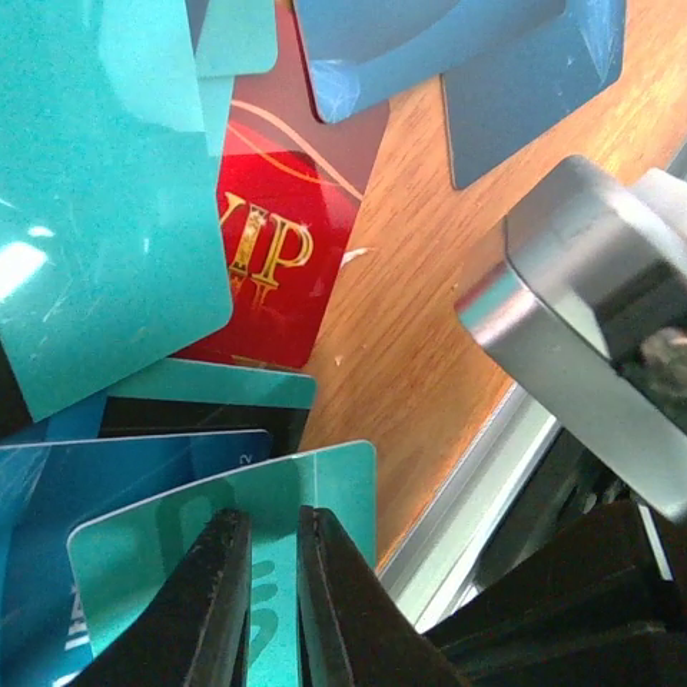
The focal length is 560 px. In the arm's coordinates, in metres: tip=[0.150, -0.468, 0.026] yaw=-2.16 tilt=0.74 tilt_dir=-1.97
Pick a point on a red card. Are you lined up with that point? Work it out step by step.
Red card: pixel (295, 172)
Going straight down, the gripper lands at: (246, 517)
Gap right in the picture ≈ 0.016 m
Gap up in the picture ≈ 0.059 m
Picture right, in the arm's axes = (cos(yaw), sin(yaw)) = (cos(-2.16), sin(-2.16)) = (-0.556, -0.831)
Picture up, in the arm's axes = (-sin(yaw), cos(yaw)) = (0.831, -0.556)
Move = gap right * picture right + gap up * picture up = 0.016 * (-0.556, -0.831) + 0.059 * (0.831, -0.556) = (0.040, -0.046) m
New position = tip + move = (0.150, -0.468) + (0.040, -0.046) = (0.190, -0.514) m
Length of the move = sqrt(0.040^2 + (-0.046)^2) = 0.061 m
Lined up (within 0.02 m)? 0.061 >= 0.02, so no
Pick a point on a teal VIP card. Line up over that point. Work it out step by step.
Teal VIP card: pixel (123, 554)
Going straight down, the gripper lands at: (246, 517)
Gap right in the picture ≈ -0.022 m
Gap up in the picture ≈ 0.003 m
Picture right, in the arm's axes = (cos(yaw), sin(yaw)) = (cos(-2.16), sin(-2.16)) = (-0.556, -0.831)
Picture up, in the arm's axes = (-sin(yaw), cos(yaw)) = (0.831, -0.556)
Move = gap right * picture right + gap up * picture up = -0.022 * (-0.556, -0.831) + 0.003 * (0.831, -0.556) = (0.015, 0.017) m
New position = tip + move = (0.150, -0.468) + (0.015, 0.017) = (0.165, -0.451) m
Length of the move = sqrt(0.015^2 + 0.017^2) = 0.023 m
Lined up before moving (within 0.02 m)? 0.023 >= 0.02, so no
